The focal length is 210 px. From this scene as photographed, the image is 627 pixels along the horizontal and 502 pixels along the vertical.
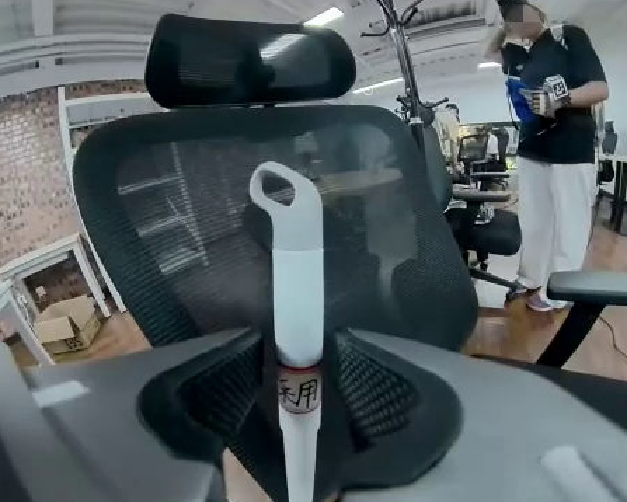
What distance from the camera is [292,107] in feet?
0.841

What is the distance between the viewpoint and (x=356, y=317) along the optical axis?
0.234 m

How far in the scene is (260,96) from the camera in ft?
0.882

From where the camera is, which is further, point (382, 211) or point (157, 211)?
point (382, 211)

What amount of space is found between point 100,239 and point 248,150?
0.172m

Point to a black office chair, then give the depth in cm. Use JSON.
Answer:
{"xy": [177, 222], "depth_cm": 16.5}

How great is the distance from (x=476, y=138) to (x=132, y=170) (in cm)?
350.6

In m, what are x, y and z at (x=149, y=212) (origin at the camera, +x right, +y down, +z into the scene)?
(-0.144, -0.031, 0.154)

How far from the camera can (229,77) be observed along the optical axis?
0.739ft

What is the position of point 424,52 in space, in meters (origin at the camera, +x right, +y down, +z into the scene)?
(2.130, -3.539, 2.671)

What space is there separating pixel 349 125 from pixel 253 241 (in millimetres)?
241

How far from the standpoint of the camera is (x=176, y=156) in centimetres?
17.3

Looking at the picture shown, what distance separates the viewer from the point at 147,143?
0.160 m

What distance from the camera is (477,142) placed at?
7.340ft

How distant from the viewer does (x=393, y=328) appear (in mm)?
256

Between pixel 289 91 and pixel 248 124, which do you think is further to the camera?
pixel 289 91

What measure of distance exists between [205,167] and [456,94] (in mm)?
5623

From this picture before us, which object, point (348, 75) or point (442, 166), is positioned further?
point (442, 166)

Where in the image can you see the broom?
[299, 290]
